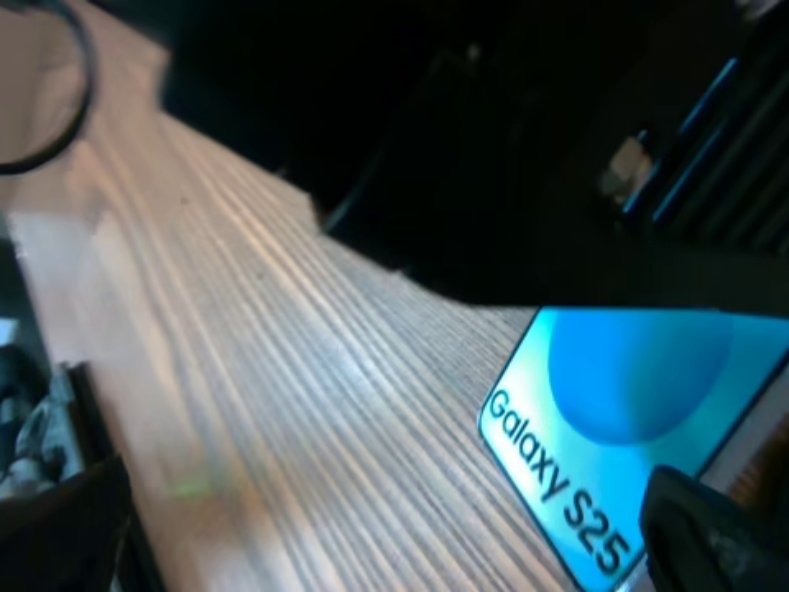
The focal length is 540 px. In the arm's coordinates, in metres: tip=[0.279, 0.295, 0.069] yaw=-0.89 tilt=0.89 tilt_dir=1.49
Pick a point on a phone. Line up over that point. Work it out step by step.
Phone: pixel (576, 441)
Spot straight below the gripper: (571, 446)
Error right in the image ~ 0.012 m
Error up in the image ~ 0.005 m
Image right, in the arm's axes = (cos(yaw), sin(yaw)) = (cos(-0.89), sin(-0.89)) = (0.629, -0.777)
Image up, in the arm's axes = (-sin(yaw), cos(yaw)) = (0.777, 0.629)
Move = error right * image right + error up * image up = 0.012 * (0.629, -0.777) + 0.005 * (0.777, 0.629) = (0.011, -0.006) m
New position = tip + move = (0.279, 0.295) + (0.011, -0.006) = (0.290, 0.289) m
Distance to move = sqrt(0.011**2 + (-0.006)**2) = 0.013 m
Lined up to begin with (within 0.02 m)? 0.013 < 0.02, so yes
